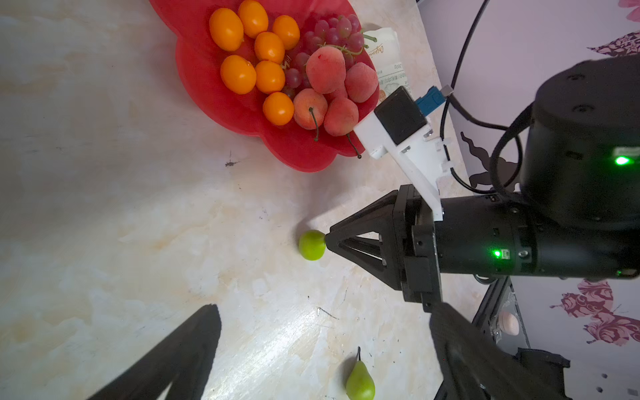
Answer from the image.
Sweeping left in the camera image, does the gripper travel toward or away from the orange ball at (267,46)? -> Toward.
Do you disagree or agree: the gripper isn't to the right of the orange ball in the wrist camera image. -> Disagree.
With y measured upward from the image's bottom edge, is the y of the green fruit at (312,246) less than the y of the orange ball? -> Yes.
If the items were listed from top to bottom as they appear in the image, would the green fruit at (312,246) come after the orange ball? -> Yes.
